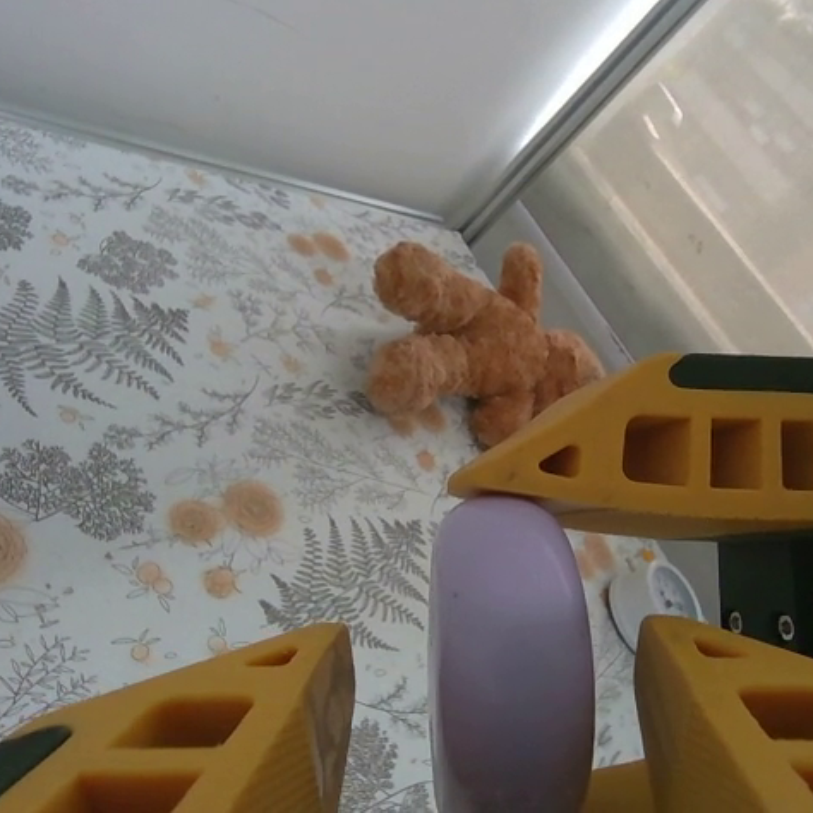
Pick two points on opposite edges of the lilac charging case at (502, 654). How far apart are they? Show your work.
Real size ≈ 2.0 cm
Edges: (429, 654), (590, 654)
Size in the image = 590 - 429 = 161 px
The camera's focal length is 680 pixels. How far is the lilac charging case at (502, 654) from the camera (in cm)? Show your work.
Depth = focal length · real size / size in the image = 680 · 2.0 / 161 = 8.4 cm
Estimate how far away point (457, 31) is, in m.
0.70
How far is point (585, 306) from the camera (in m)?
0.92
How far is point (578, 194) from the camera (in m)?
0.92
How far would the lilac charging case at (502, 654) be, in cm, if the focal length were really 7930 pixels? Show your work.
Depth = focal length · real size / size in the image = 7930 · 2.0 / 161 = 98.5 cm
